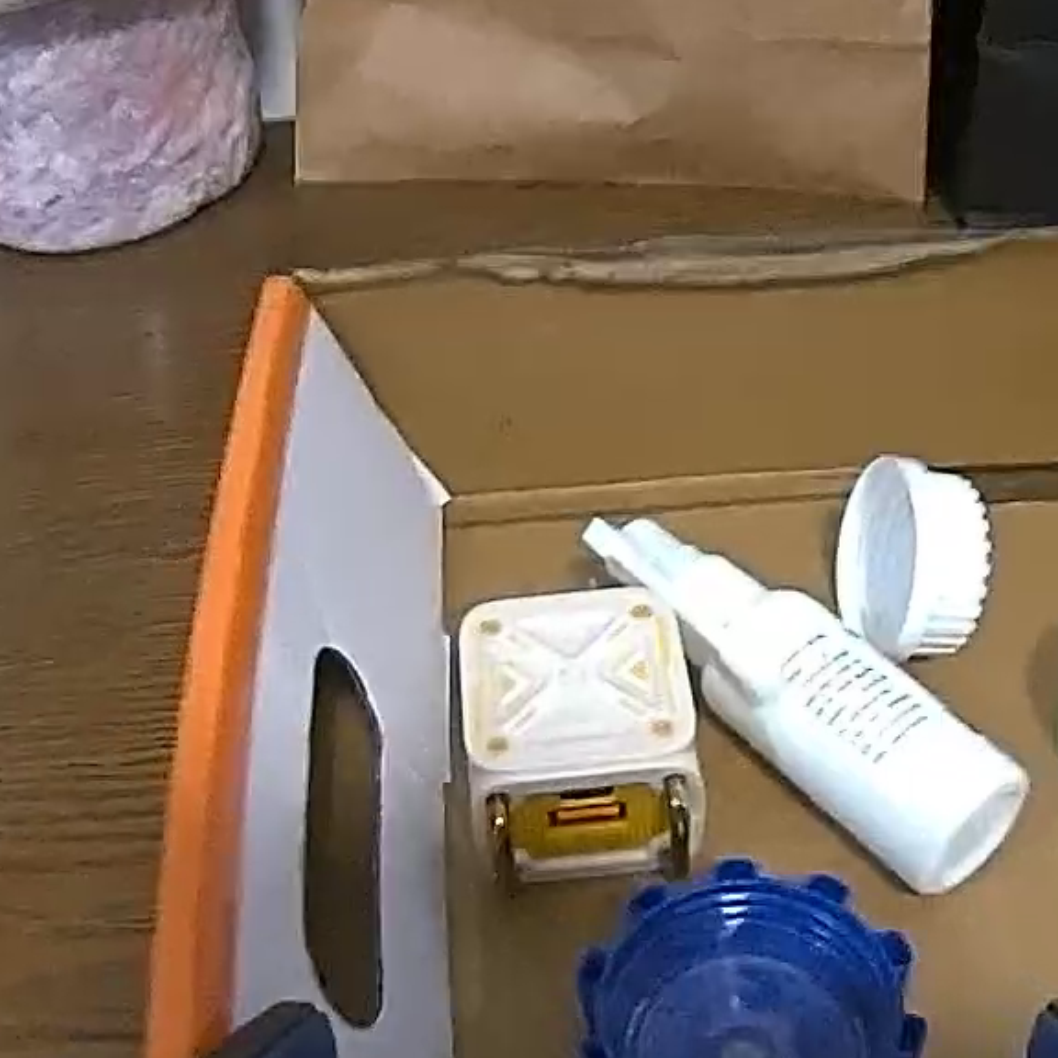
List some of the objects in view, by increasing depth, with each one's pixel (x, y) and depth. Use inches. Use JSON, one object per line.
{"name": "white plastic bottle", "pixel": [922, 792], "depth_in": 9.0}
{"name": "white cube", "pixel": [579, 709], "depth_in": 9.1}
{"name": "white bottle cap", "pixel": [911, 570], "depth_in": 10.0}
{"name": "white bottle cap", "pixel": [708, 596], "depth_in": 10.1}

